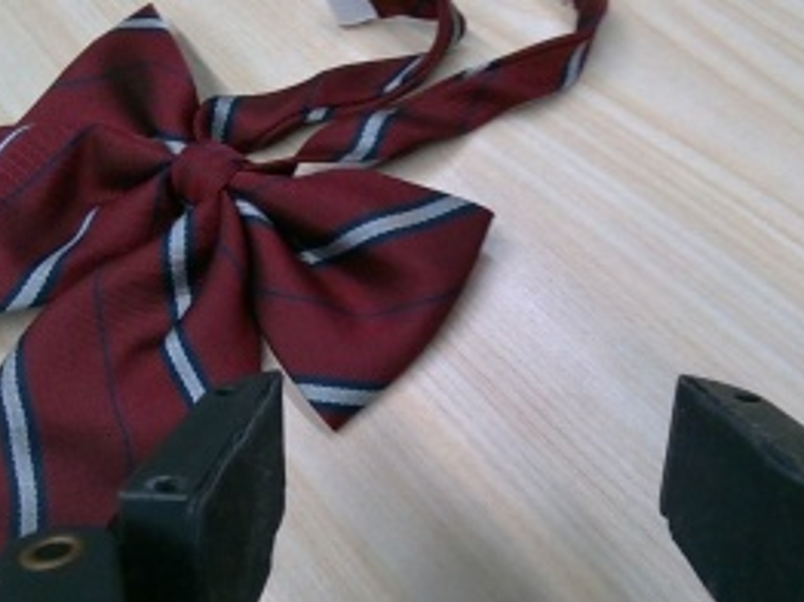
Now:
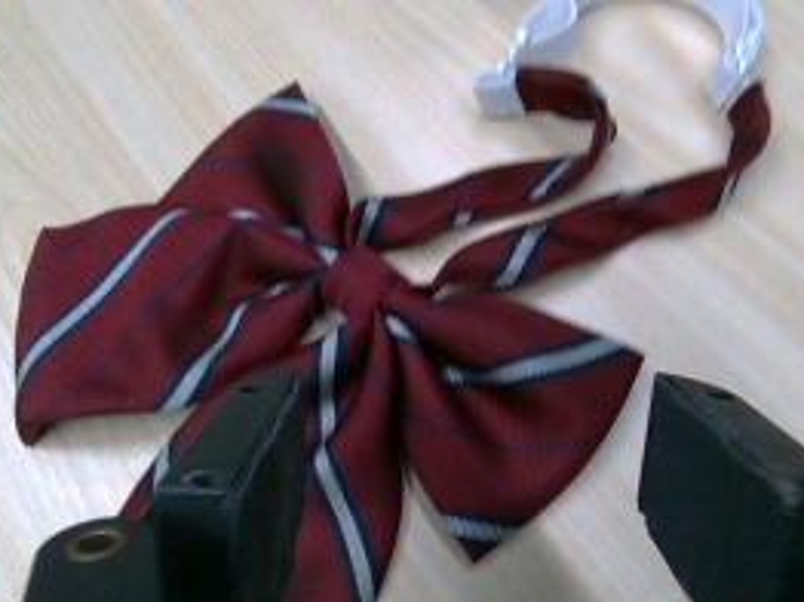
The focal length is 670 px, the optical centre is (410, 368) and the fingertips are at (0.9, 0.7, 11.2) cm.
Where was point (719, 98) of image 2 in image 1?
out of view
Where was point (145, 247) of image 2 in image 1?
out of view
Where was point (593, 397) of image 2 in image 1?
[443, 254]
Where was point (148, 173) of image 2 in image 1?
[8, 103]
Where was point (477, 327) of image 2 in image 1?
[322, 194]
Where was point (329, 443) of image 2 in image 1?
[181, 325]
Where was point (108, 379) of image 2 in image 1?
out of view
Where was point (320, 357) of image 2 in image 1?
[169, 243]
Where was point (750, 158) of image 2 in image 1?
[592, 30]
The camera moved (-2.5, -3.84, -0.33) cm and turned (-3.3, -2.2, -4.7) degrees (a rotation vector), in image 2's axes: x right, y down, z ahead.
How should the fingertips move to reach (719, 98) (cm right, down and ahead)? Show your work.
Same point in image 1: out of view, so can't triangulate
Depth by eye ≈ 18.2 cm
Right of the camera = (x - centre x) · depth / focal length = (719 - 410) · 18.2 / 670 = 8.4 cm
Down from the camera = (y - centre y) · depth / focal length = (98 - 368) · 18.2 / 670 = -7.3 cm
From the fingertips = (right, down, depth) - fingertips = (8.4, -7.3, 18.2) - (0.9, 0.7, 11.2) = (7.5, -8.0, 7.0) cm
Is that point where the fingertips would close? no
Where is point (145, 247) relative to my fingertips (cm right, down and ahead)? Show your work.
Same point in image 1: out of view, so can't triangulate
Depth by eye ≈ 16.6 cm
Right of the camera = (x - centre x) · depth / focal length = (145 - 410) · 16.6 / 670 = -6.6 cm
Down from the camera = (y - centre y) · depth / focal length = (247 - 368) · 16.6 / 670 = -3.0 cm
From the fingertips = (right, down, depth) - fingertips = (-6.6, -3.0, 16.6) - (0.9, 0.7, 11.2) = (-7.5, -3.7, 5.4) cm
Is that point where the fingertips would close? no
